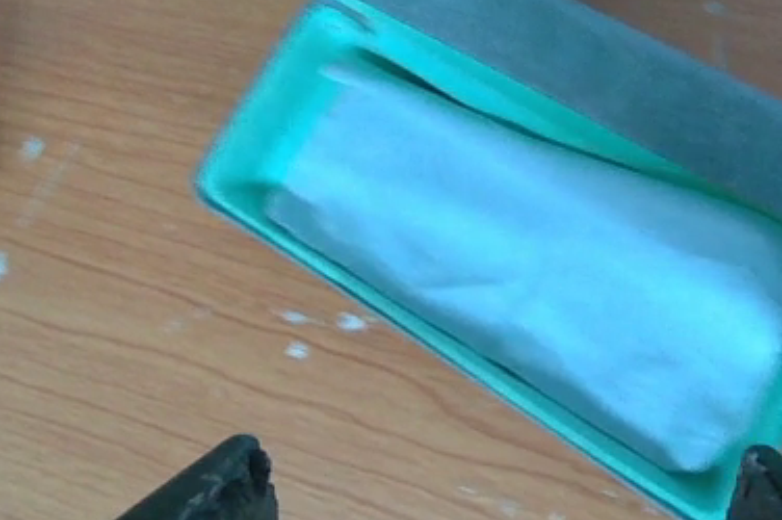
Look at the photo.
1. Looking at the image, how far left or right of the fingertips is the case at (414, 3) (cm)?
Left: 1.6 cm
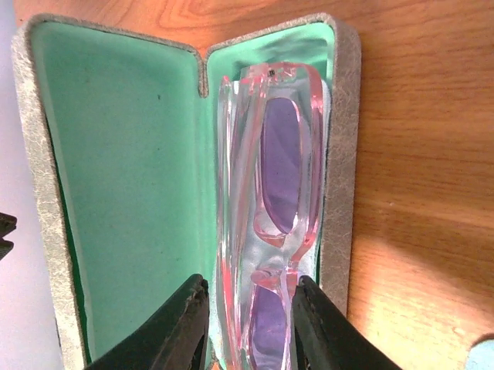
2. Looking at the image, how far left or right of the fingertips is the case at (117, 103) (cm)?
Left: 5.2 cm
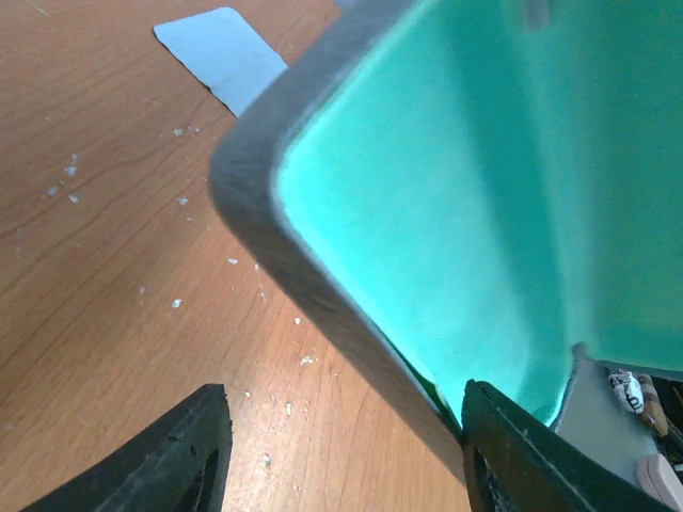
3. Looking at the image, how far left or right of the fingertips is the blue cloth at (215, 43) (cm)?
Left: 11.0 cm
